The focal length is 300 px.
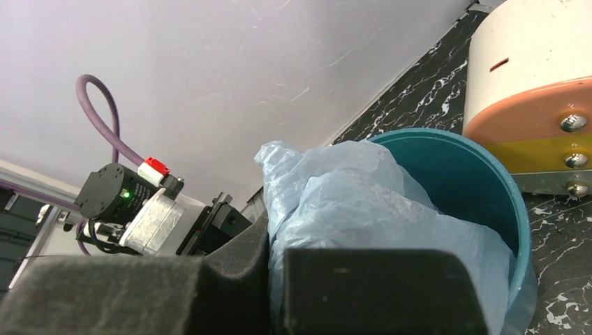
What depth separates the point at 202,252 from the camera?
0.262 metres

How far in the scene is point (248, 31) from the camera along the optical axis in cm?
66.3

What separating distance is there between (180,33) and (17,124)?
1.295ft

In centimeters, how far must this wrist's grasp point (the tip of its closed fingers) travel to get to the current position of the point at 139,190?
19.1

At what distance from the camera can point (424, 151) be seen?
35.9 centimetres

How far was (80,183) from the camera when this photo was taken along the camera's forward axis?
2.472 feet

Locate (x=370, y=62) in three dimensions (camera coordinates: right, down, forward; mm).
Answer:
(196, -288, 803)

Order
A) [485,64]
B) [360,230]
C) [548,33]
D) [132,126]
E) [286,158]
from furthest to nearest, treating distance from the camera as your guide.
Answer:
[132,126] > [485,64] > [548,33] > [286,158] > [360,230]

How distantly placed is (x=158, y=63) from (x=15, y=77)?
261mm

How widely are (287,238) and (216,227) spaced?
7.49 inches

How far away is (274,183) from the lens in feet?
0.362

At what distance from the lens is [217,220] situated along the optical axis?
0.268 meters

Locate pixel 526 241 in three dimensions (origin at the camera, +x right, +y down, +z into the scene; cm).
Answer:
(17.6, 5.4, 23.0)

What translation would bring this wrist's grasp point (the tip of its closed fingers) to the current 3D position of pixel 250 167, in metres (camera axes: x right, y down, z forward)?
(-0.125, -0.026, 0.738)

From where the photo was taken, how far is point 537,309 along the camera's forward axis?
0.413 metres

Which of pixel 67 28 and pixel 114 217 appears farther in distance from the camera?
pixel 67 28

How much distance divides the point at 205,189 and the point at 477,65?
2.383ft

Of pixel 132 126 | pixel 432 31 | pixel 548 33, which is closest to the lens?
pixel 548 33

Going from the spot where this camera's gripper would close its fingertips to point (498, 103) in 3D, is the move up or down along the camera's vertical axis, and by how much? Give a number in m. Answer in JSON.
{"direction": "up", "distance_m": 0.091}

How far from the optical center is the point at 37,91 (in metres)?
0.605

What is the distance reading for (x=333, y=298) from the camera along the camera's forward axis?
31 mm

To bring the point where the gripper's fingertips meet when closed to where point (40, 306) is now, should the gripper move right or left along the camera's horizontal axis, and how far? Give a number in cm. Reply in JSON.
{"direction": "left", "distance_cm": 1.7}

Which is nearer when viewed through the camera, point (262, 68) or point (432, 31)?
point (262, 68)

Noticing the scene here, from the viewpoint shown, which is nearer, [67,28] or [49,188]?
[67,28]

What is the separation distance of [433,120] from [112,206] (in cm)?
62.7

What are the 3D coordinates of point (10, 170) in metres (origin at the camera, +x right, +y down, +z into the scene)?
(-0.644, 0.000, 0.674)

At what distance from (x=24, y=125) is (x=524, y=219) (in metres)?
0.865
